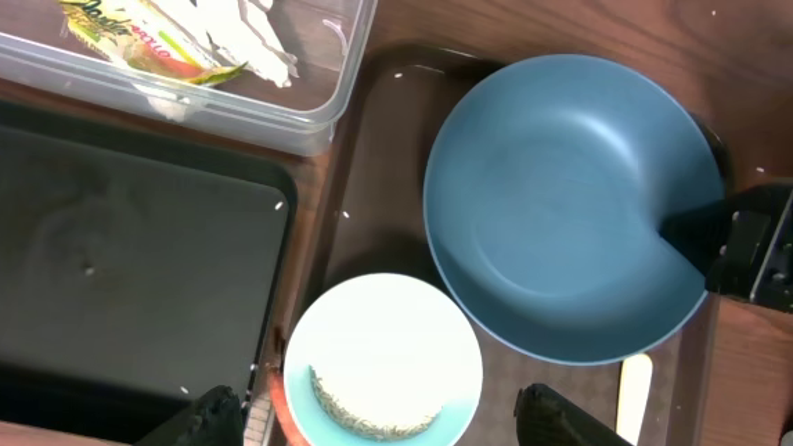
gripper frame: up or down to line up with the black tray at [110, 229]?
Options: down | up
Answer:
down
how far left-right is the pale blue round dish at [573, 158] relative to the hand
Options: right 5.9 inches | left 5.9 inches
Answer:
right 5.9 inches
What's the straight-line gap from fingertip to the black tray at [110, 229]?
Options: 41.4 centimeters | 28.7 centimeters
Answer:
28.7 centimeters
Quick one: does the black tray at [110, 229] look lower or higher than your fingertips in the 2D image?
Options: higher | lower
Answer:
higher
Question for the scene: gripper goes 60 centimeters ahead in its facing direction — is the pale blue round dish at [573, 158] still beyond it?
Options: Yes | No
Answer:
No
